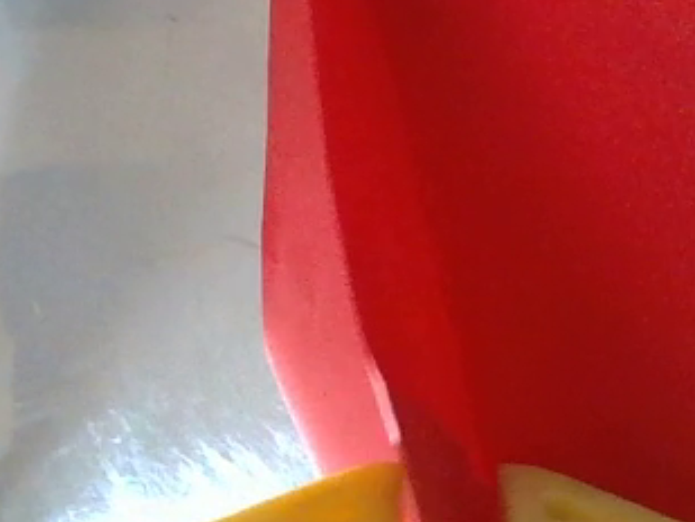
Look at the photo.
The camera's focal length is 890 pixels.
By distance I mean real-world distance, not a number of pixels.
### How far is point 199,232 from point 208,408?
1.5 in.

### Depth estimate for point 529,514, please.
3.1 in.

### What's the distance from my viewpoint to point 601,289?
3.9 in.

